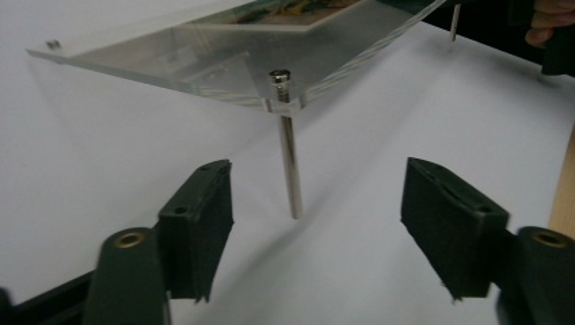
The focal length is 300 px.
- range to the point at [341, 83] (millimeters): 257
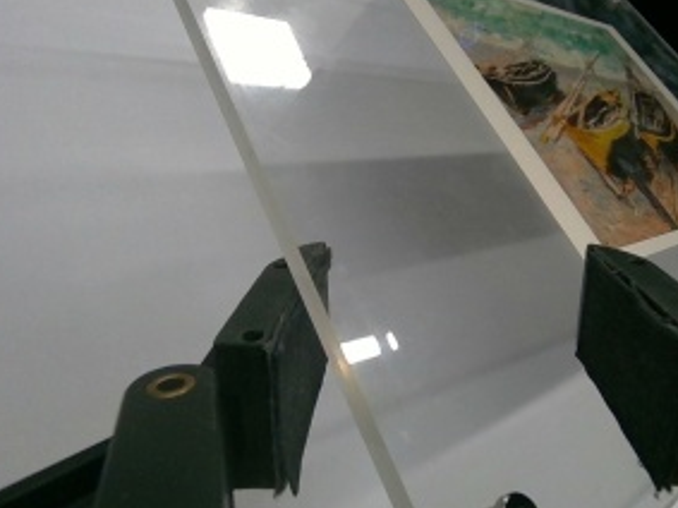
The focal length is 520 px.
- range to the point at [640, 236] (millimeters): 166
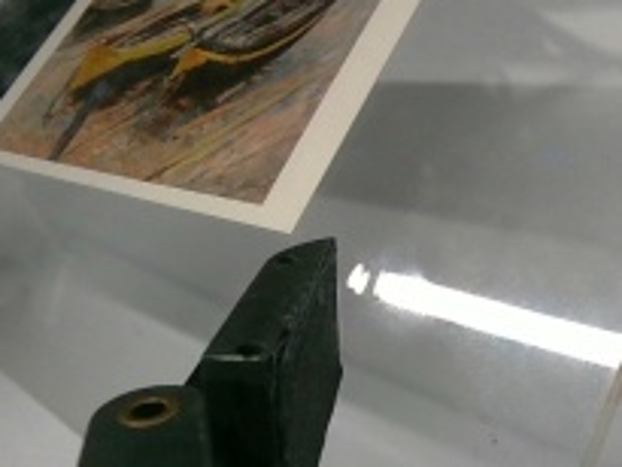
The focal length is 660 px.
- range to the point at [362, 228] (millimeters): 205
